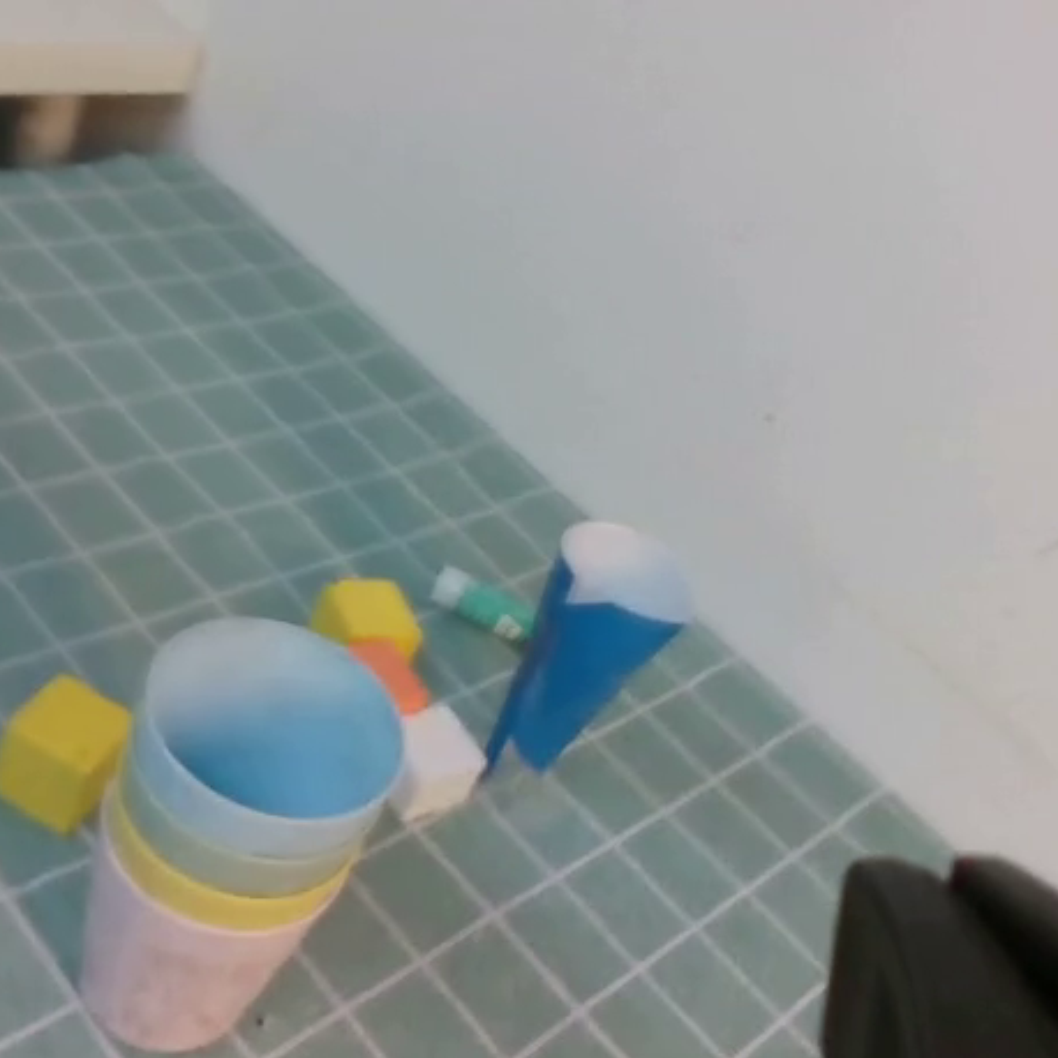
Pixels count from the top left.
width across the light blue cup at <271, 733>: 7.2 cm
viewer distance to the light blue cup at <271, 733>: 41.5 cm
